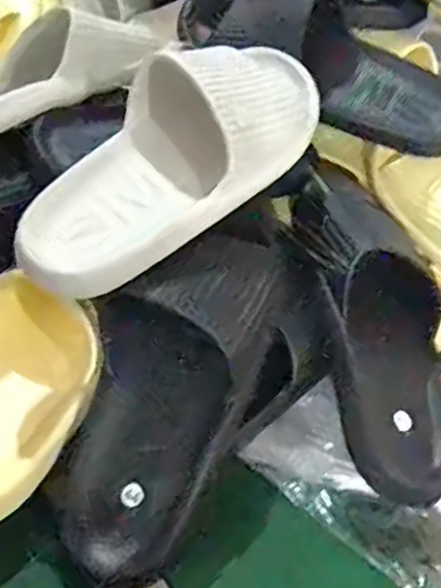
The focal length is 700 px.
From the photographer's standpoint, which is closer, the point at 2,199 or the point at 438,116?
the point at 2,199

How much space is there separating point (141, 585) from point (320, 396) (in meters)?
0.189

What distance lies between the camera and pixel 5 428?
476 mm

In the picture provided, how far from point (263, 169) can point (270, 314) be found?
0.102 meters

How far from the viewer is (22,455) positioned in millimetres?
461

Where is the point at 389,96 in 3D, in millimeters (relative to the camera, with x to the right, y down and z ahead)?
(149, -175, 603)

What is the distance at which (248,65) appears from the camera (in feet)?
1.768

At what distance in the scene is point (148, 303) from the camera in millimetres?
441

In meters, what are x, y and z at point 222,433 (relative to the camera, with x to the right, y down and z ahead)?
(0.001, 0.088, 0.460)

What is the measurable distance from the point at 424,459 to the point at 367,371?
0.070 m

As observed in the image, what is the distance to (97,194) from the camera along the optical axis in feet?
1.531

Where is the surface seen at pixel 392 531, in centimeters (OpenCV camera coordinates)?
(11.6, 15.8, 49.4)

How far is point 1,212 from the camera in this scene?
19.82 inches

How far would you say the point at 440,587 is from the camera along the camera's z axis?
47.4 centimetres

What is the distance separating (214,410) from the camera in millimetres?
458

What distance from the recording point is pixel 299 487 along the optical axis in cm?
50.8

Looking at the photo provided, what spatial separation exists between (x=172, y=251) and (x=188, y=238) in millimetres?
15

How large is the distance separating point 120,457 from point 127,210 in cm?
16.1

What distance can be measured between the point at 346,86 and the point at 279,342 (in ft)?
0.825
